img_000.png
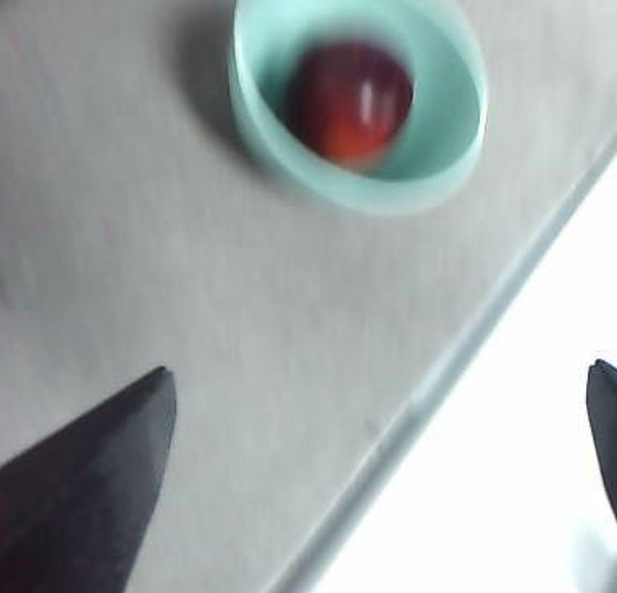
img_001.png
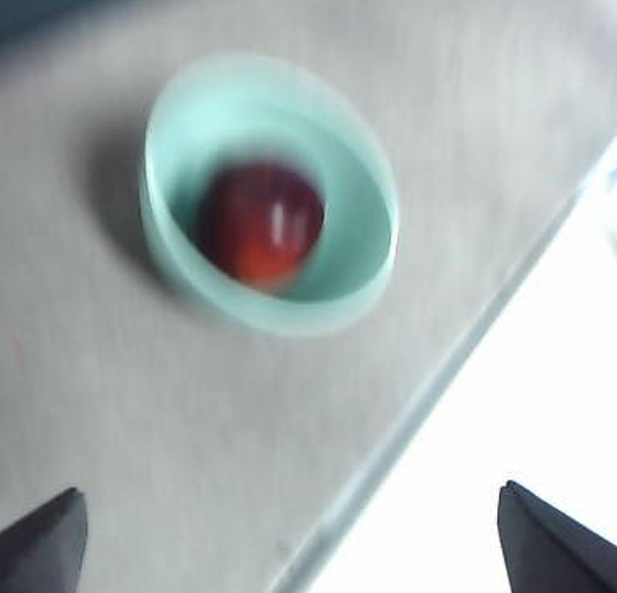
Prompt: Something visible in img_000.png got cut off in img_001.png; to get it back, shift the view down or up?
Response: Down.

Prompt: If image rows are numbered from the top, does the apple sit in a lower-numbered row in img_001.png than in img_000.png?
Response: No.

